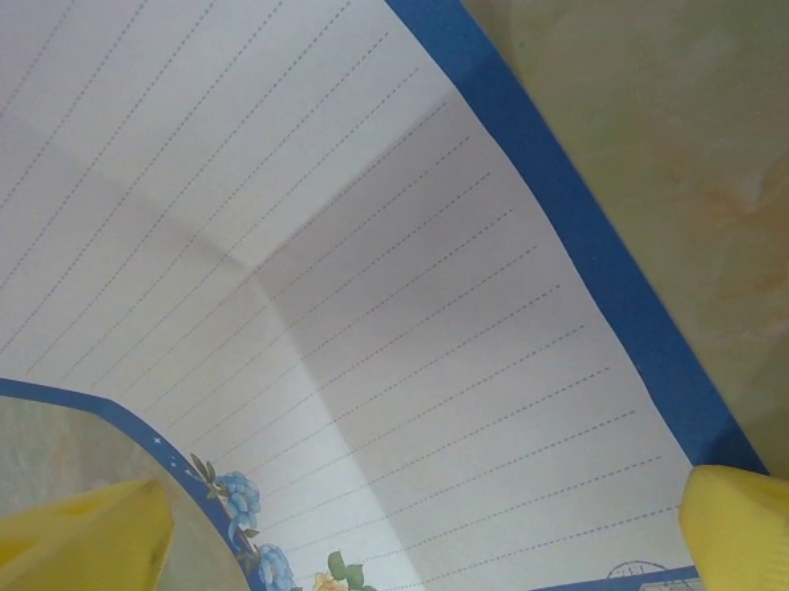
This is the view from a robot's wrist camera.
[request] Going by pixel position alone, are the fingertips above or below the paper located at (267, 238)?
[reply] The fingertips appear below the paper located at (267, 238) in the shot.
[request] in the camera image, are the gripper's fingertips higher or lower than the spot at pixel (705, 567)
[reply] In the camera image, the gripper's fingertips appear higher than the spot at pixel (705, 567).
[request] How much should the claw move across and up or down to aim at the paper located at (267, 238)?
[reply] Go 4.6 centimeters to the left and 2.3 centimeters up.
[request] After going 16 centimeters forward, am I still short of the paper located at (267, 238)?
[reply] No
